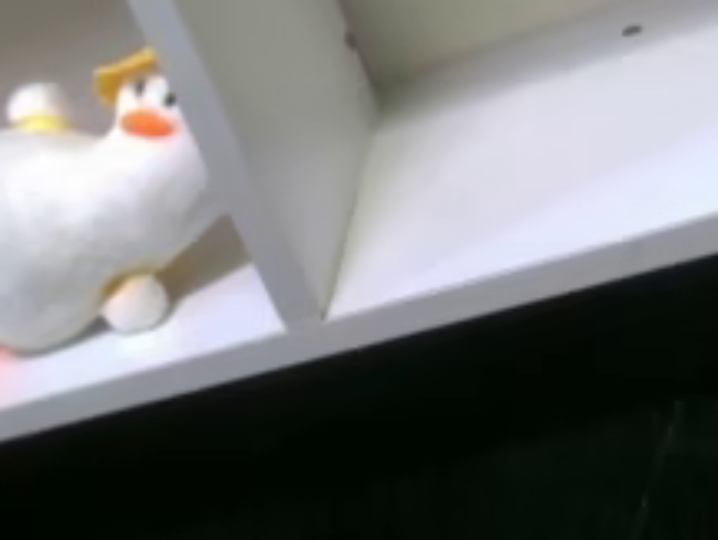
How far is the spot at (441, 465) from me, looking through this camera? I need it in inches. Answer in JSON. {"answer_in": 15.3}
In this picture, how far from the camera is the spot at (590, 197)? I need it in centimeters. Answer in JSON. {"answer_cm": 32.8}
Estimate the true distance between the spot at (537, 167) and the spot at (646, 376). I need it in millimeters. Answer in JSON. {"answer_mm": 88}
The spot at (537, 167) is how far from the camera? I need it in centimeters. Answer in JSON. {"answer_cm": 36.1}
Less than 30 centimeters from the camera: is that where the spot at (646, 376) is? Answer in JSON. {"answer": false}
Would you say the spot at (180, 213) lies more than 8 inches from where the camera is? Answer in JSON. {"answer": true}
